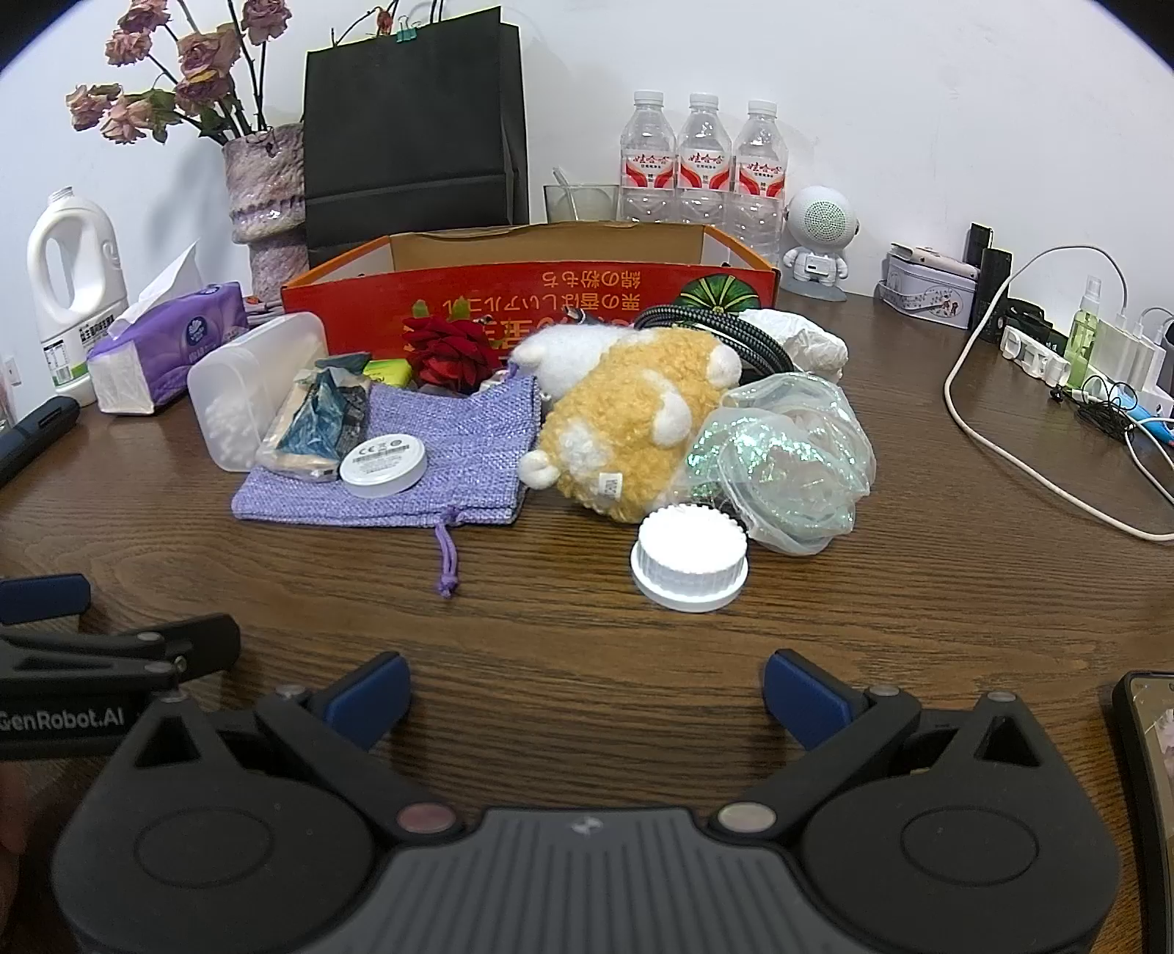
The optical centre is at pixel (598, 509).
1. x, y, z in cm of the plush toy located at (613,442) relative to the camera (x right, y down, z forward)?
[0.8, -3.0, 18.5]
